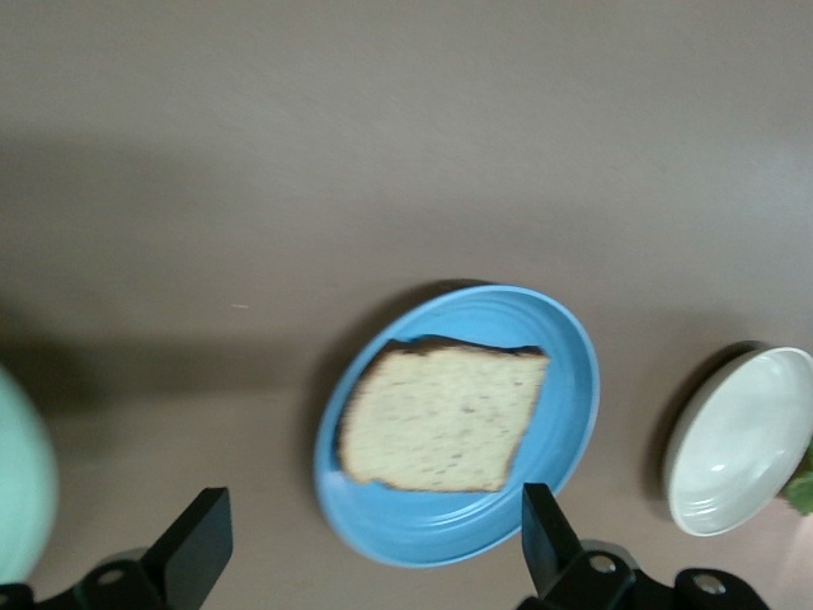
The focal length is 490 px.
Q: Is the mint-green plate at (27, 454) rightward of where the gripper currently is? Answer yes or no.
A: no
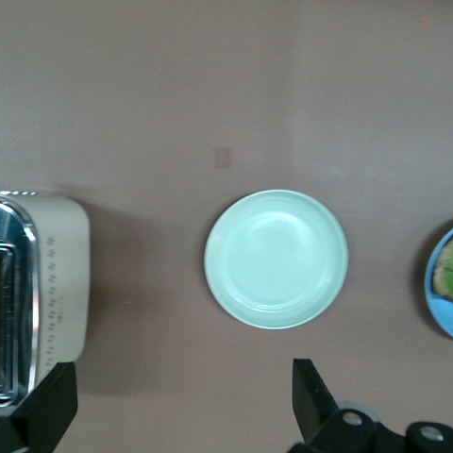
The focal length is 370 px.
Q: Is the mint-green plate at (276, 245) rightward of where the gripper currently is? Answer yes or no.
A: yes
